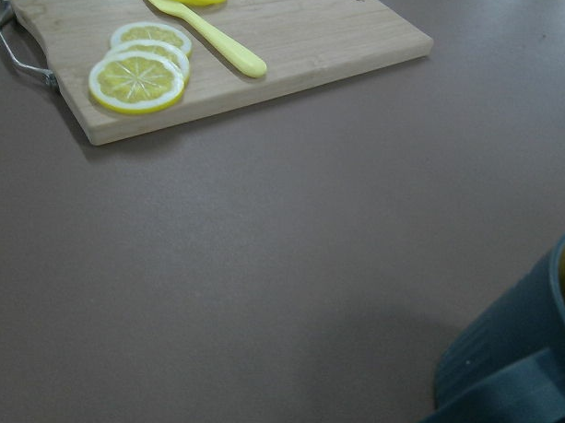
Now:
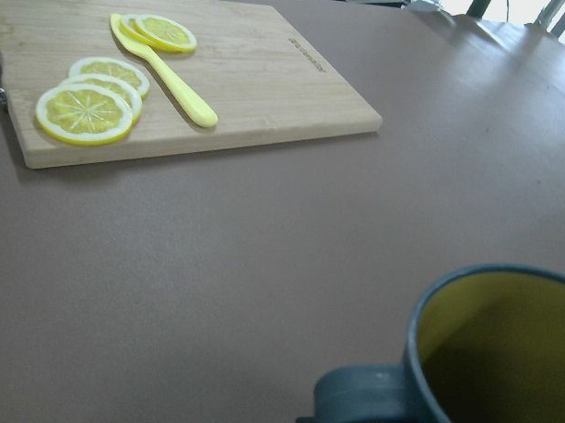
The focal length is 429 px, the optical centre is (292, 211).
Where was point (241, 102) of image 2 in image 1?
[285, 46]
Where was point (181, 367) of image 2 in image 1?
[283, 317]
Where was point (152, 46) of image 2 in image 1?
[185, 2]
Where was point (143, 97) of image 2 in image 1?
[188, 56]
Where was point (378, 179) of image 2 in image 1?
[440, 105]
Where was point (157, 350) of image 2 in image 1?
[257, 304]
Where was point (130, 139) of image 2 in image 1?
[185, 101]
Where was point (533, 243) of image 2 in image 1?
out of view
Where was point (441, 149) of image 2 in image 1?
[499, 64]
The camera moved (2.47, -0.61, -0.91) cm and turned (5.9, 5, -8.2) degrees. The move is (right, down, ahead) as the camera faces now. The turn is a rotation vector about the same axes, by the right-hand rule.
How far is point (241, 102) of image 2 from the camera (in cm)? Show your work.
In image 1: (285, 46)
Lens distortion: small
Without the rotation = (285, 46) rotated by (-5.9, -5, 8.2) degrees = (268, 92)
Parallax in x = 268 − 241 = 27 px
Pixels from centre = 268 − 292 = -24 px
Depth = (focal length × move right − pixels from centre × move ahead) ÷ parallax = (429 × 2.47 − (-24) × (-0.91)) ÷ 27 = (1059.63 − 21.84) ÷ 27 = 1037.79 ÷ 27 = 38.4 cm
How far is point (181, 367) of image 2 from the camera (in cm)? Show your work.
In image 1: (283, 317)
Lens distortion: small
Without the rotation = (283, 317) rotated by (-5.9, -5, 8.2) degrees = (226, 361)
Parallax in x = 226 − 181 = 45 px
Pixels from centre = 226 − 292 = -66 px
Depth = (focal length × move right − pixels from centre × move ahead) ÷ parallax = (429 × 2.47 − (-66) × (-0.91)) ÷ 45 = (1059.63 − 60.06) ÷ 45 = 999.57 ÷ 45 = 22.2 cm
